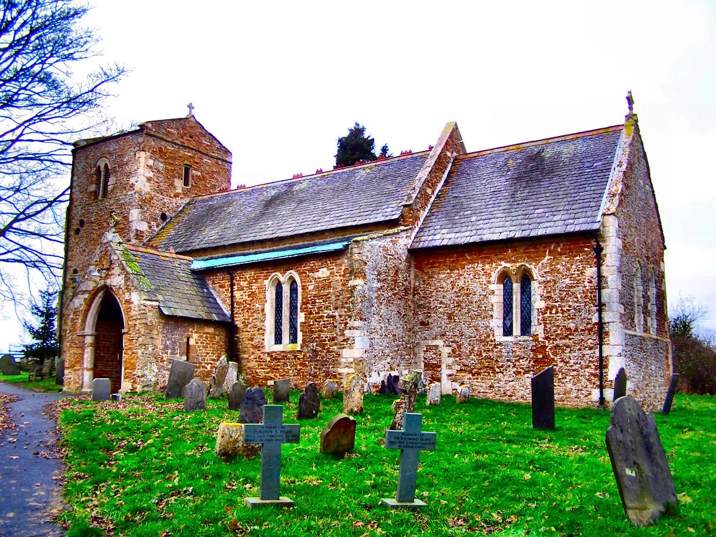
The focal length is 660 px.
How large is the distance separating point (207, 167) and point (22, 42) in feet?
46.1

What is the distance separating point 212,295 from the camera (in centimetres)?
2269

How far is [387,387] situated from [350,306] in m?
2.60

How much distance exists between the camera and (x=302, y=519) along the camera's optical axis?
27.5 ft

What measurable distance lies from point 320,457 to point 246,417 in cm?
222

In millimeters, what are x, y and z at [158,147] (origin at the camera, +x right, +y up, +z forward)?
(-8798, 5352, 29219)

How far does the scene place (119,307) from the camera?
23.6 meters

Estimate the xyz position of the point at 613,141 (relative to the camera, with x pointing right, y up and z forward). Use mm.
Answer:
(8261, 4126, 21469)

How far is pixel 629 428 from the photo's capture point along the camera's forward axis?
28.0 feet

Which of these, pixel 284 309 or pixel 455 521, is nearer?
pixel 455 521

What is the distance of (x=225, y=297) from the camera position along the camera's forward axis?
22.6 meters

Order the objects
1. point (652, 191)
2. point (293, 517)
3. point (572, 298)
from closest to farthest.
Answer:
point (293, 517)
point (572, 298)
point (652, 191)

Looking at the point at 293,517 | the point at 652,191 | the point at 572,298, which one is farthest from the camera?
the point at 652,191

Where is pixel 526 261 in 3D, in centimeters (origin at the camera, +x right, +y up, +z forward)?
(482, 21, 1897)

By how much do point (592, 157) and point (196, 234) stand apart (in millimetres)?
14989

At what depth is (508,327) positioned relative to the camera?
756 inches

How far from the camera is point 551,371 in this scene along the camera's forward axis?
569 inches

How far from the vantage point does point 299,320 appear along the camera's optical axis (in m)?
20.5

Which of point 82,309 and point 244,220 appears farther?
point 244,220

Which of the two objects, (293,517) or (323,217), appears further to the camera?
(323,217)

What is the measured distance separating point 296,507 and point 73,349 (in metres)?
14.8

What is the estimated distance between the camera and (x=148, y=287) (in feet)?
66.1

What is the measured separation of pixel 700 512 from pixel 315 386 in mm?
8375
